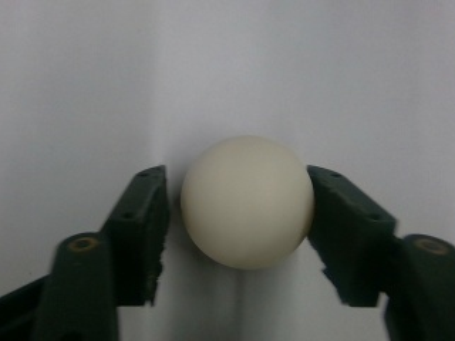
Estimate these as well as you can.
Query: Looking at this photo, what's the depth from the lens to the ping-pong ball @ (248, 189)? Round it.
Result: 0.08 meters
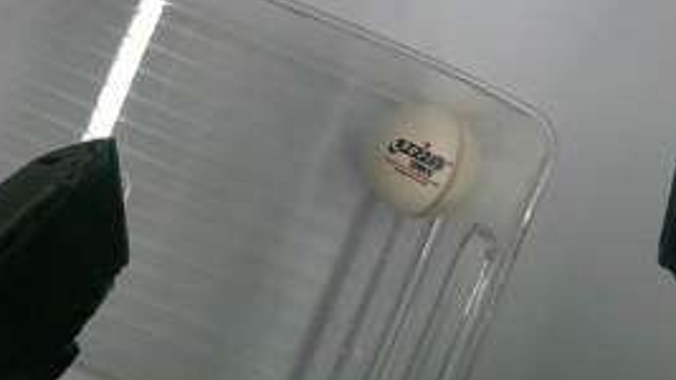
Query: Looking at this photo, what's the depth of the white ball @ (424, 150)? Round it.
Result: 0.18 meters
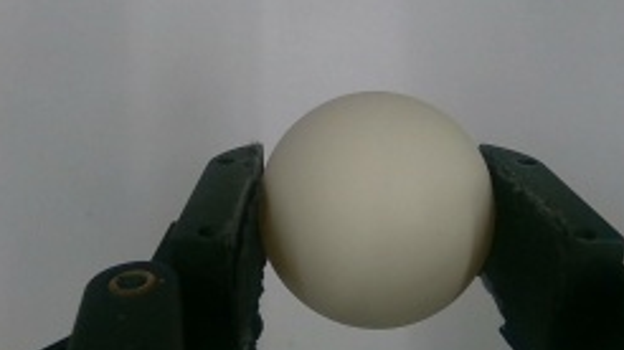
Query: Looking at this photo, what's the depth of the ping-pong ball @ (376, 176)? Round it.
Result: 0.08 meters
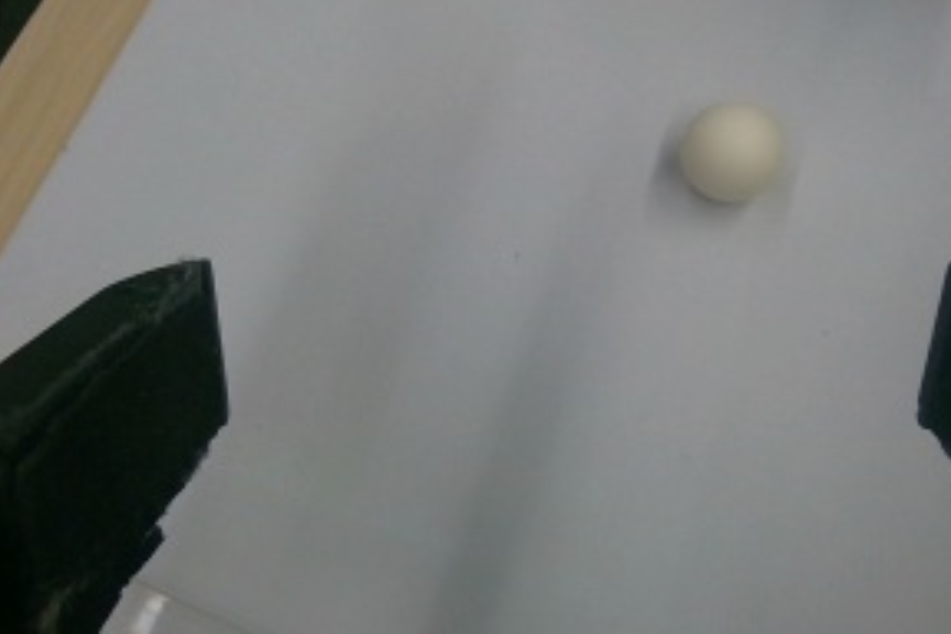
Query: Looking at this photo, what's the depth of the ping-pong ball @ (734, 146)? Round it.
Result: 0.28 meters
